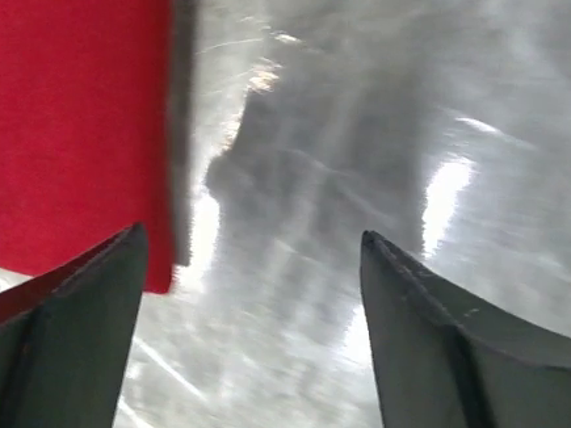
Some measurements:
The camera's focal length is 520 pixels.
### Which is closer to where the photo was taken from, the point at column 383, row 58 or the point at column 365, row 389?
The point at column 383, row 58

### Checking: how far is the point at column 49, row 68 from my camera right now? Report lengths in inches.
Approximately 6.8 inches

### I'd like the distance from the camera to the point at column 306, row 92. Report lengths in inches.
Approximately 6.7 inches

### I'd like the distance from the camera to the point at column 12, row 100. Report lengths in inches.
Approximately 6.9 inches

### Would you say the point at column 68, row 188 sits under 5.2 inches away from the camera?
Nope

